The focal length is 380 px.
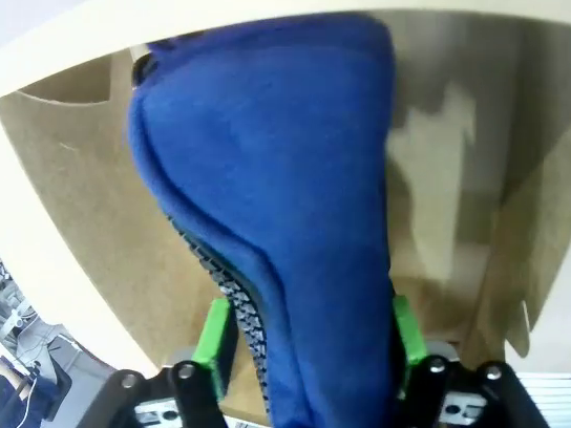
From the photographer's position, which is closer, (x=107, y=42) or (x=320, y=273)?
(x=107, y=42)

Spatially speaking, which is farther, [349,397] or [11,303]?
[11,303]

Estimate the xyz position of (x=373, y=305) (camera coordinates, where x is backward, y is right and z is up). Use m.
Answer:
(-0.115, 0.028, -0.029)

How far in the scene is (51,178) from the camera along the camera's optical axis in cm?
14.0

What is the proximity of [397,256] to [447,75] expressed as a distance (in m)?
0.107

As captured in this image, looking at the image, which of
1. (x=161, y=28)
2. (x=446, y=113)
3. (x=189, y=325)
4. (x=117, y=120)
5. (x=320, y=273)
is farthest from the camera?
(x=189, y=325)

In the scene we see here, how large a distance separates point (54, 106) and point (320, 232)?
0.124 meters

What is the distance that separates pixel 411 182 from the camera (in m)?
0.177

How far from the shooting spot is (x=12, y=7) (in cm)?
17.2

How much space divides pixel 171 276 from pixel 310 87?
0.550 ft

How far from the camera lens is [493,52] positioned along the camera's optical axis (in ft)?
0.412

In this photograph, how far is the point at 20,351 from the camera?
157.3 centimetres

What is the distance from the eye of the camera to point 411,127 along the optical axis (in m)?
0.159

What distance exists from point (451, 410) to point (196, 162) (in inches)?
4.05

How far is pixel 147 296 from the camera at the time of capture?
0.659 ft

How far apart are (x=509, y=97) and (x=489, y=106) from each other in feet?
0.033

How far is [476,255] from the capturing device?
0.192 metres

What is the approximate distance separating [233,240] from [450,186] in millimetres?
120

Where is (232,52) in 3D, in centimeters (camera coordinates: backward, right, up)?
(-8.6, -1.3, 3.9)

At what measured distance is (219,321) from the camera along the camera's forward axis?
0.130m

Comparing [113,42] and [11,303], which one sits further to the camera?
[11,303]

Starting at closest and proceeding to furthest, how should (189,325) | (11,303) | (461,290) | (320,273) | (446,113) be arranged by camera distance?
(320,273) < (446,113) < (461,290) < (189,325) < (11,303)

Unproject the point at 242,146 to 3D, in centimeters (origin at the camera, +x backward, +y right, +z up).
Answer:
(-9.6, -1.1, 1.7)
